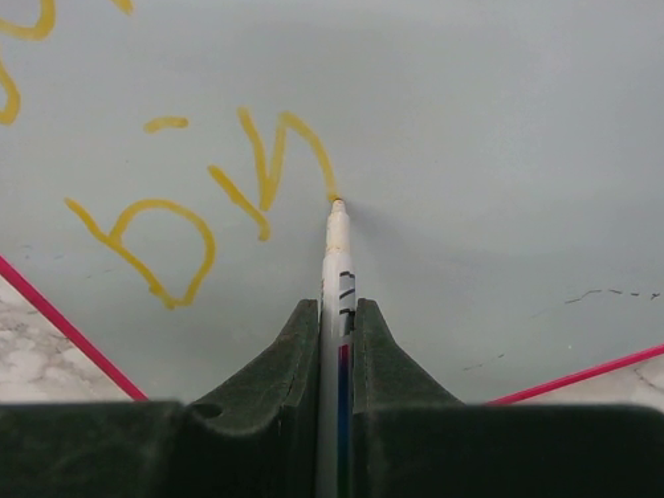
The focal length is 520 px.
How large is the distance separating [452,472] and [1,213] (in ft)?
0.66

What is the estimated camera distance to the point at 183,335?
0.734ft

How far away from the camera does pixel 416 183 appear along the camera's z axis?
18.5 centimetres

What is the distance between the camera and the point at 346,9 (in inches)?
5.99

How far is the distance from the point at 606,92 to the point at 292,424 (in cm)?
15.3

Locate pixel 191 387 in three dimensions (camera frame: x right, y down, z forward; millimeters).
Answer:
(-64, 63, 242)

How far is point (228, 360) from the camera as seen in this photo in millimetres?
233

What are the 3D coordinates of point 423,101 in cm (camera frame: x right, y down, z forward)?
(3.0, -4.8, 16.8)

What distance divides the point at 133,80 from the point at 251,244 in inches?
2.72

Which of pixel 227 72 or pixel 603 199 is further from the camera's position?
pixel 603 199

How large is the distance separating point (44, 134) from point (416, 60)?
0.12 metres

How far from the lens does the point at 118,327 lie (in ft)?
0.72

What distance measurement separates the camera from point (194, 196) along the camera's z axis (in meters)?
0.19

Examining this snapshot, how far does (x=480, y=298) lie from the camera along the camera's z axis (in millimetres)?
217

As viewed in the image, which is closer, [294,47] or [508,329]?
[294,47]

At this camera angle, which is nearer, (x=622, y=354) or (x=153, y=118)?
(x=153, y=118)

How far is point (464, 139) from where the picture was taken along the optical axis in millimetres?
176

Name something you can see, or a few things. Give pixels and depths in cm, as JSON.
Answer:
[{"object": "white marker", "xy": [337, 282], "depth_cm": 14.9}]
